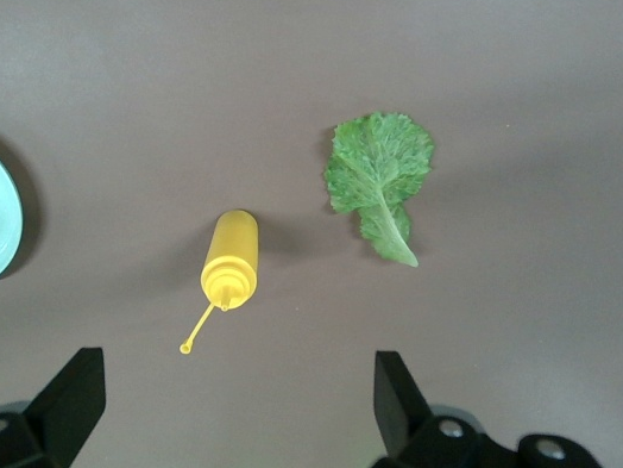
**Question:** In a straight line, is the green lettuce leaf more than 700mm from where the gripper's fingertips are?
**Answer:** no

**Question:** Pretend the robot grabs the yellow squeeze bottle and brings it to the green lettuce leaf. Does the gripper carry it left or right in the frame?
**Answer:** right

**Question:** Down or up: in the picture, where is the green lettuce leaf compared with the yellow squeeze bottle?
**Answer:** up

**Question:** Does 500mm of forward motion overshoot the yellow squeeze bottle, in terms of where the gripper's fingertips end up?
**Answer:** yes

